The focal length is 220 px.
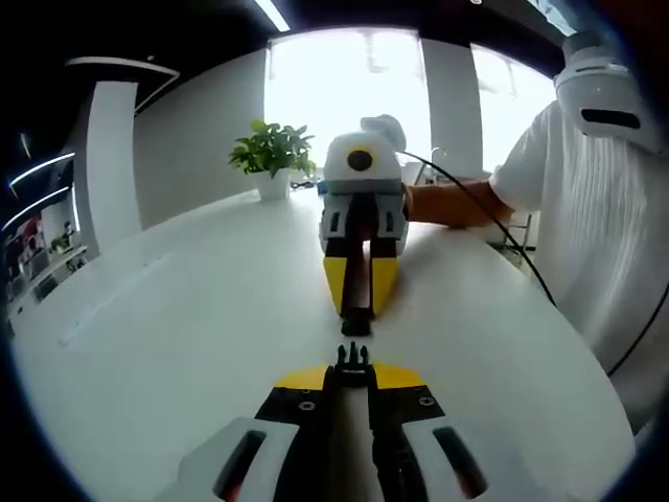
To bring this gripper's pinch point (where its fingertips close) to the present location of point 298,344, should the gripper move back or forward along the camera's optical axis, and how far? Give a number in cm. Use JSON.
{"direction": "forward", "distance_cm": 3.1}

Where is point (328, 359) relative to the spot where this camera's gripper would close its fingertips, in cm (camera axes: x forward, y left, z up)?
(1.7, 0.8, -1.5)

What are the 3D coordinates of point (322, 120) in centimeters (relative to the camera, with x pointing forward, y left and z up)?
(187.7, 21.4, 141.7)

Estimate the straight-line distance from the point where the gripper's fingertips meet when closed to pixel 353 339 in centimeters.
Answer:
3.5

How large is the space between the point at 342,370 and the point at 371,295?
0.08 m

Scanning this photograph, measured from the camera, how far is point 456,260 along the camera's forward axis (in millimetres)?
269

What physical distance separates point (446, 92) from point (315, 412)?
2463 millimetres

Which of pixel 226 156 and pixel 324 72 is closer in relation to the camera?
pixel 324 72

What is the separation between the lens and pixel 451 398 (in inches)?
4.01

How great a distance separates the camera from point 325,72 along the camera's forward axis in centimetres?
162.9

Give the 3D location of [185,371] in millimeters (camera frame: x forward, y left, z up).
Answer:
(119, 118, -81)

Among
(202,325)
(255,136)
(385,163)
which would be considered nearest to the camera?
(202,325)

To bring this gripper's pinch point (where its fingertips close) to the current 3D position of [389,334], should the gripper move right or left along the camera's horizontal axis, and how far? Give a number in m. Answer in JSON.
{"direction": "right", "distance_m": 0.037}

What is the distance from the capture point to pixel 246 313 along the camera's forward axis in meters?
0.19

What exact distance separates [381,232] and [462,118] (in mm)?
2264

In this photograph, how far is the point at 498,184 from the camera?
0.927 ft

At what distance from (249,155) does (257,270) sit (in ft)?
2.33

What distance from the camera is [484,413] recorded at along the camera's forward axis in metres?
0.09

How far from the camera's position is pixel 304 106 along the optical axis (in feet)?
5.96

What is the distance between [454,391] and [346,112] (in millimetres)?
2318

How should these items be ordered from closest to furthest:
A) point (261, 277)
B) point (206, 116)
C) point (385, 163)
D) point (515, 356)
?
point (515, 356)
point (385, 163)
point (261, 277)
point (206, 116)

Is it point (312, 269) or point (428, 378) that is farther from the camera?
point (312, 269)

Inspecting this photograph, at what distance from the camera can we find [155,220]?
215.9 cm

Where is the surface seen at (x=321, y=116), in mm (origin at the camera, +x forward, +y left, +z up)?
(1860, 225, 1462)

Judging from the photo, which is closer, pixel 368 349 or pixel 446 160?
pixel 368 349

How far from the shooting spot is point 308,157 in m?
0.81

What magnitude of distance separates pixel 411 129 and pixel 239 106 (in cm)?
178.6
